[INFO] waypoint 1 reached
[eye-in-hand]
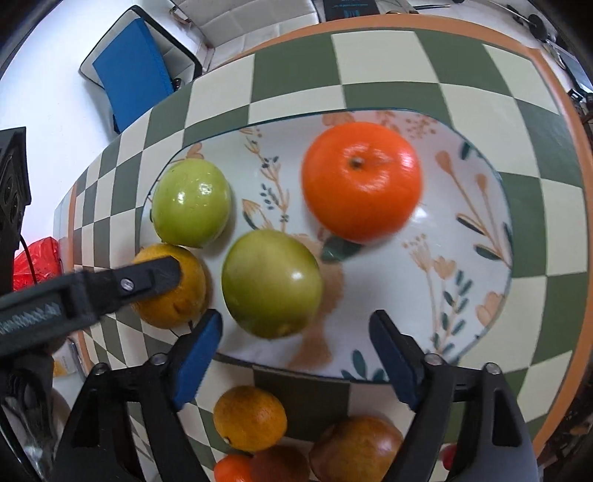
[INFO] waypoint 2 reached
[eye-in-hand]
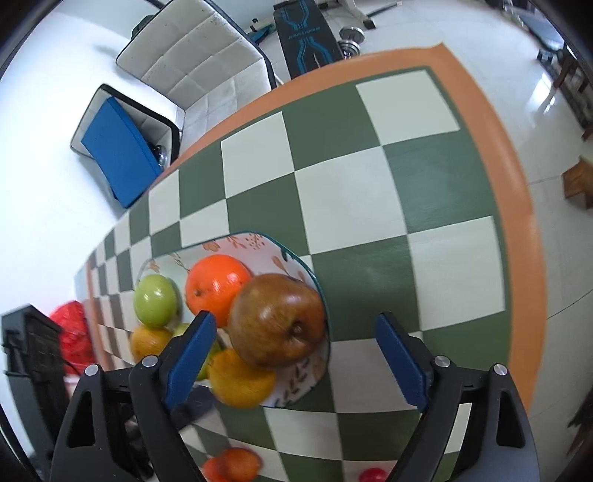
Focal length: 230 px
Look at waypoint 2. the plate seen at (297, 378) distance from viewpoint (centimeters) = 17
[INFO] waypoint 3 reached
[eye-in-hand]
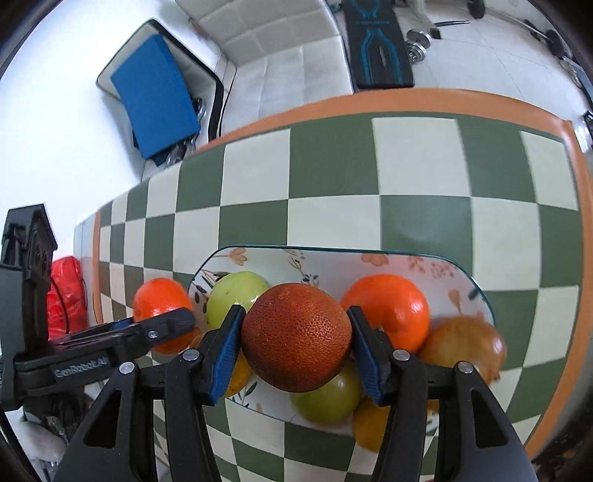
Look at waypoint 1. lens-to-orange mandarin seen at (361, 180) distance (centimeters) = 9
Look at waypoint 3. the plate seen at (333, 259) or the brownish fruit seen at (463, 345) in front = brownish fruit
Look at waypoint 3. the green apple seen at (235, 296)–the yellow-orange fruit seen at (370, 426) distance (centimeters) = 13
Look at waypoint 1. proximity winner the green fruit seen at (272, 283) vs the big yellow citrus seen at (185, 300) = green fruit
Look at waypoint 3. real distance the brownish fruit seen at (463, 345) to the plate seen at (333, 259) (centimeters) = 11
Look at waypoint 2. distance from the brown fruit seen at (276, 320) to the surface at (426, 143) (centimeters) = 17
